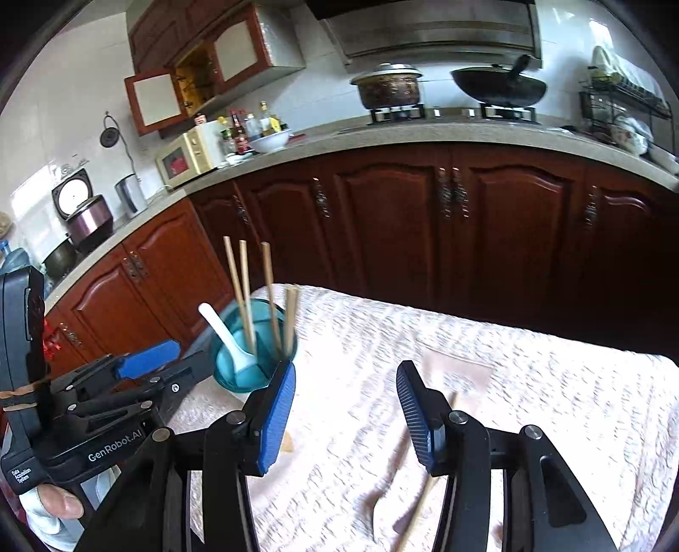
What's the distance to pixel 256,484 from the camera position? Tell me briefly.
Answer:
Close to 27.1 centimeters.
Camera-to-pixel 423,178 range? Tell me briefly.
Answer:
Approximately 64.2 centimeters.
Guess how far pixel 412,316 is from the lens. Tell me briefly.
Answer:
Roughly 37.1 centimeters from the viewpoint.
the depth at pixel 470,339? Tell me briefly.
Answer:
I'd say 32.0 centimeters.
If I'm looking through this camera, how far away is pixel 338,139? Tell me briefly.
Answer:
64.0 centimeters or so.
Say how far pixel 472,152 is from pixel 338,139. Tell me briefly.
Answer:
Straight line: 37.0 centimeters.
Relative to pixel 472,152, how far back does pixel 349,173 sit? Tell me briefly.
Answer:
About 20.0 centimeters.
